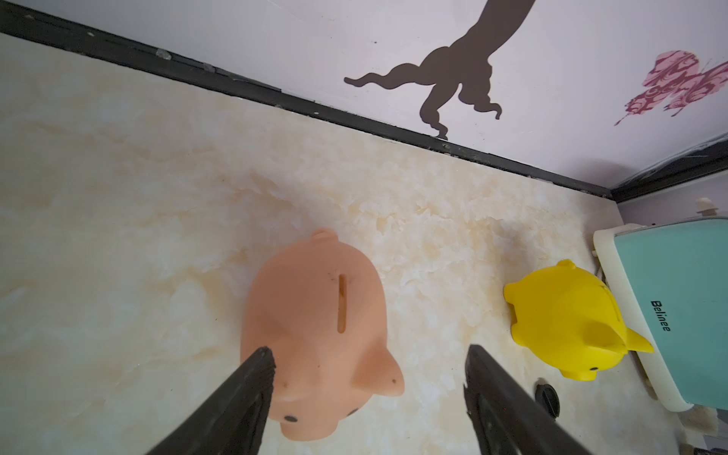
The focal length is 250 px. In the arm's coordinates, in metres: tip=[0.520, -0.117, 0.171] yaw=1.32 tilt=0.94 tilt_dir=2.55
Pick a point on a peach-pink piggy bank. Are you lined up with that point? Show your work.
Peach-pink piggy bank: pixel (314, 307)
Where the gripper would land if lowered straight down: (328, 353)
Offset right in the image ≈ -0.009 m
Offset up in the image ≈ 0.022 m
Image right, in the arm's axes = (cos(yaw), sin(yaw)) = (cos(1.32), sin(1.32)) = (0.248, 0.969)
Image up, in the arm's axes = (-sin(yaw), cos(yaw)) = (-0.969, 0.248)
Move = offset right · image right + offset up · image up = -0.009 · (0.248, 0.969) + 0.022 · (-0.969, 0.248) = (-0.024, -0.003) m
Goal = tip + move = (0.520, -0.117) + (-0.024, -0.003) = (0.496, -0.120) m
Length of the move = √((-0.024)² + (-0.003)²) = 0.024 m
Lined up (within 0.02 m)? 0.024 ≥ 0.02, so no
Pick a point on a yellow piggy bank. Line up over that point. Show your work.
Yellow piggy bank: pixel (570, 326)
Where the gripper would land if lowered straight down: (328, 353)
Offset right in the image ≈ 0.275 m
Offset up in the image ≈ 0.014 m
Image right, in the arm's axes = (cos(yaw), sin(yaw)) = (cos(1.32), sin(1.32)) = (0.248, 0.969)
Image up, in the arm's axes = (-sin(yaw), cos(yaw)) = (-0.969, 0.248)
Move = offset right · image right + offset up · image up = 0.275 · (0.248, 0.969) + 0.014 · (-0.969, 0.248) = (0.055, 0.270) m
Goal = tip + move = (0.520, -0.117) + (0.055, 0.270) = (0.575, 0.153) m
Length of the move = √(0.055² + 0.270²) = 0.276 m
Lined up before moving (within 0.02 m)? 0.276 ≥ 0.02, so no
